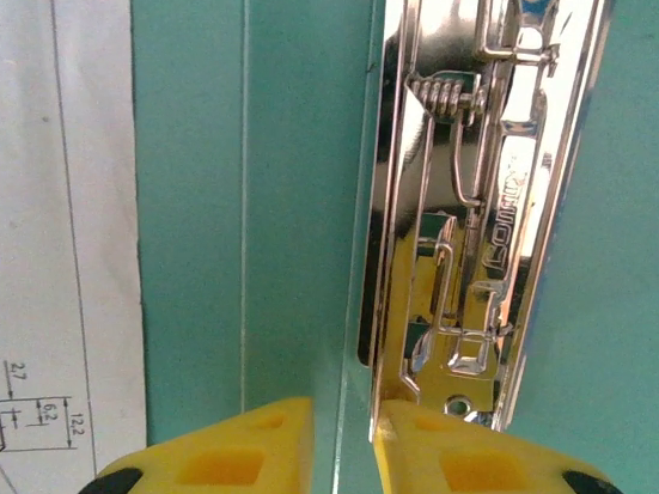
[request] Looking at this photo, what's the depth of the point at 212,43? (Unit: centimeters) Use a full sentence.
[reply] The range from the camera to the point at 212,43 is 7.6 centimeters.
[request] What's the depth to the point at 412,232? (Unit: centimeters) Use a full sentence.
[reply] The depth of the point at 412,232 is 8.1 centimeters.
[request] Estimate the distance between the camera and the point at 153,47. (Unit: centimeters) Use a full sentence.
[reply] The distance between the lens and the point at 153,47 is 7.7 centimeters.
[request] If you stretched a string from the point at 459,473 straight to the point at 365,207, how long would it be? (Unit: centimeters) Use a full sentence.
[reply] The estimated distance from the point at 365,207 to the point at 459,473 is 4.6 centimeters.
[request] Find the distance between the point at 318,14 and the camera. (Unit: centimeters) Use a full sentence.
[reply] From the lens, the point at 318,14 is about 7.5 centimeters away.
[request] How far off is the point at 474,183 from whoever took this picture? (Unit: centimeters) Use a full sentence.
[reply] The point at 474,183 appears at a camera distance of 7.9 centimeters.
